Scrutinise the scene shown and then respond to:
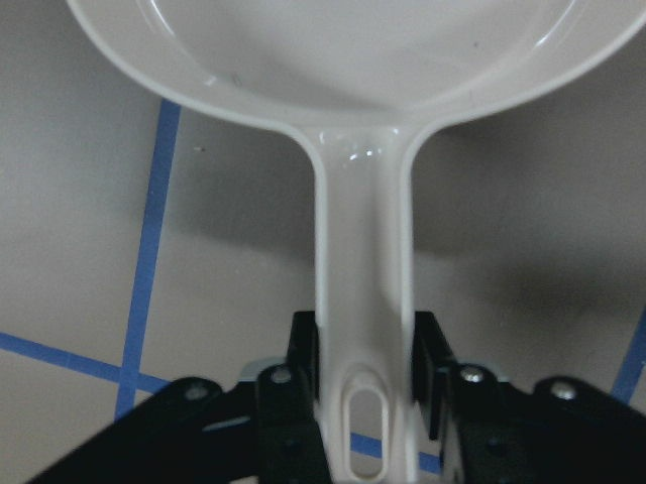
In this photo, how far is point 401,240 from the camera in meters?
0.150

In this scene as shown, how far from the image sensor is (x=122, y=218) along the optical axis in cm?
22.9

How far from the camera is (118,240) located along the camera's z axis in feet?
0.756

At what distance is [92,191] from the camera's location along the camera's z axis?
0.229m

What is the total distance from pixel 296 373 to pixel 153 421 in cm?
3.2

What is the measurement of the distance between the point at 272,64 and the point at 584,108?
13.4 centimetres

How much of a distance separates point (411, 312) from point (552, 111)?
120mm

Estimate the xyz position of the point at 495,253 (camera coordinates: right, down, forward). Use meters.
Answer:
(0.076, 0.006, 0.211)

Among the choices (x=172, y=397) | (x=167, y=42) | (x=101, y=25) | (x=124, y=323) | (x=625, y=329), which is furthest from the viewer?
(x=124, y=323)

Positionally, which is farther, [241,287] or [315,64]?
[241,287]

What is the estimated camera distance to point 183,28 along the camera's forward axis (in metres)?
0.179

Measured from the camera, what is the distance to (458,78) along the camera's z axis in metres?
0.182

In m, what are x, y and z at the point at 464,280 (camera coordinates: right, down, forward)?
(0.063, 0.018, 0.214)

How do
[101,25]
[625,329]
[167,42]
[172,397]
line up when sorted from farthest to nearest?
[625,329], [167,42], [101,25], [172,397]

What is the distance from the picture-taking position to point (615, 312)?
20.9 centimetres

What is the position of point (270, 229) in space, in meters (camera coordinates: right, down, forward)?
(-0.027, -0.005, 0.221)

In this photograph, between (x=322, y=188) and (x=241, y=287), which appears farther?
(x=241, y=287)

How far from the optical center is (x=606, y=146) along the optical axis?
201mm

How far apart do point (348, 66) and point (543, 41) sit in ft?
0.240

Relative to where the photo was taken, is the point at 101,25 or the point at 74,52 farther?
the point at 74,52

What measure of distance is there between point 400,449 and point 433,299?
83 millimetres

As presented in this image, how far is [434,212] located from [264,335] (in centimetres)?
10.0

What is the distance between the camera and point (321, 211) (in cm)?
15.4
